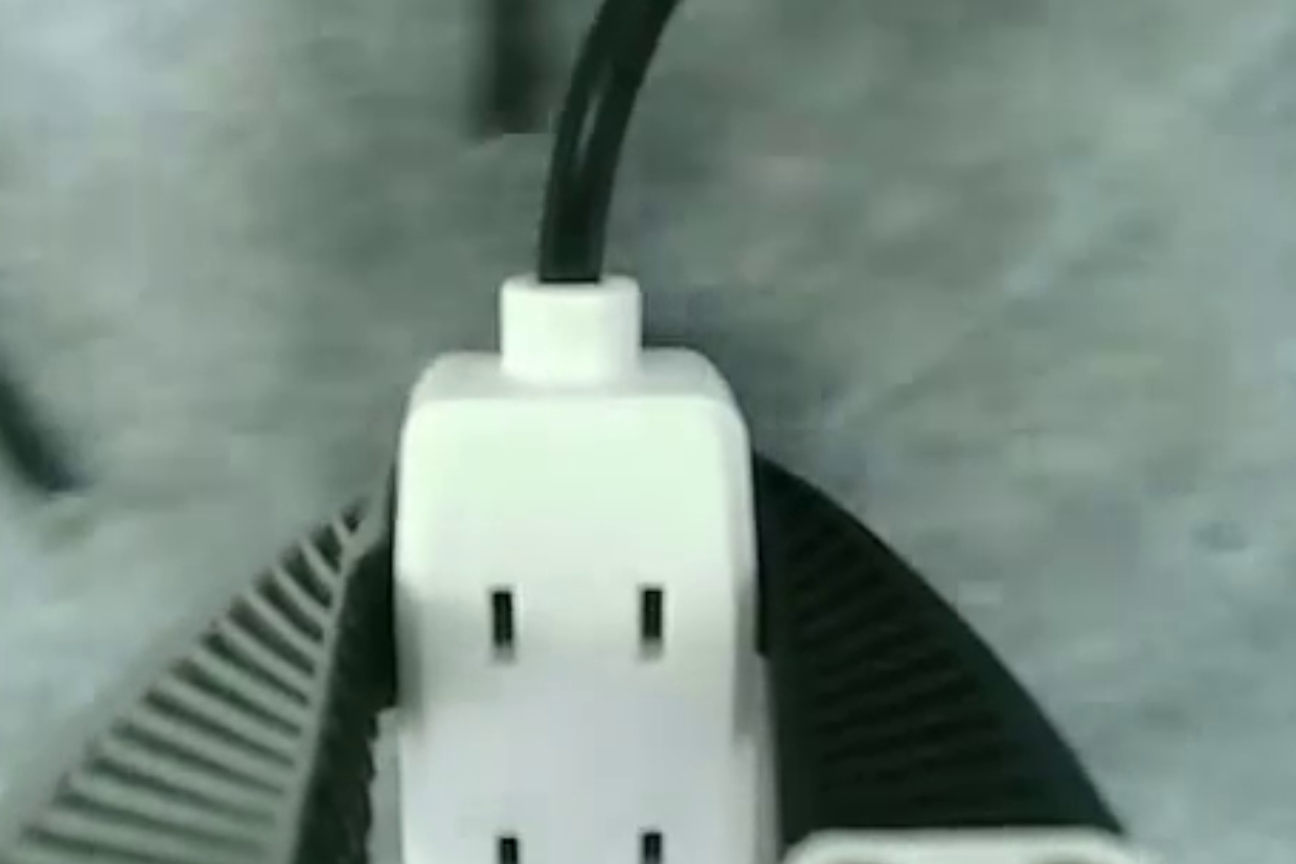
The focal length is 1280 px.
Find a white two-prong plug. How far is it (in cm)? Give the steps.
Location: (572, 549)
Edges: (396, 617), (751, 610)
Apparent size = √((751 - 396)² + (617 - 610)²) = 355 px
Physical size ≈ 2.8 cm
Distance = focal length · physical size / apparent size = 1280 · 2.8 / 355 = 10.1 cm
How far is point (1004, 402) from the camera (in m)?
0.122
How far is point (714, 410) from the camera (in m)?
0.098
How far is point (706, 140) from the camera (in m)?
0.110
